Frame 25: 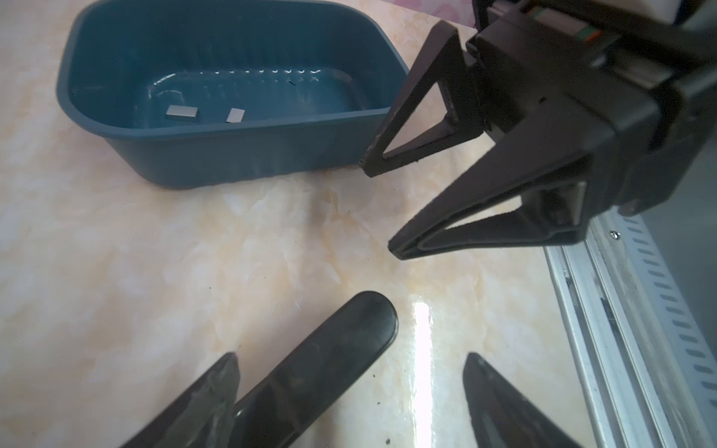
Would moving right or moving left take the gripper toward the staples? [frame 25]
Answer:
Left.
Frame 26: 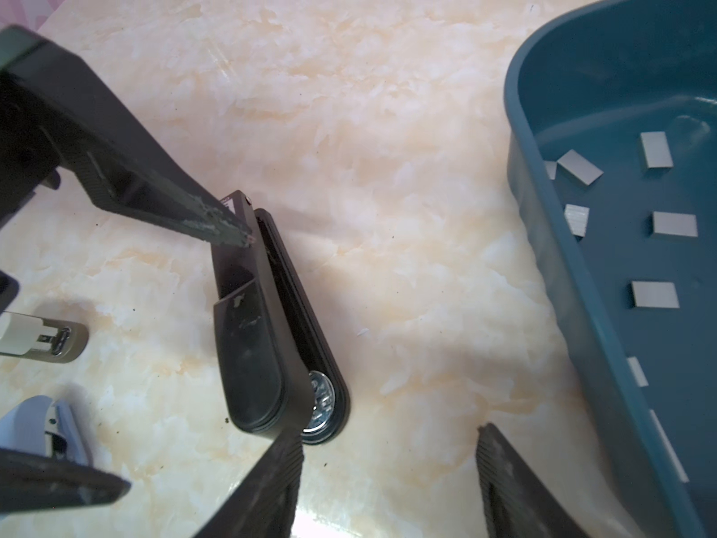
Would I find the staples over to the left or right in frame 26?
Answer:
Right.
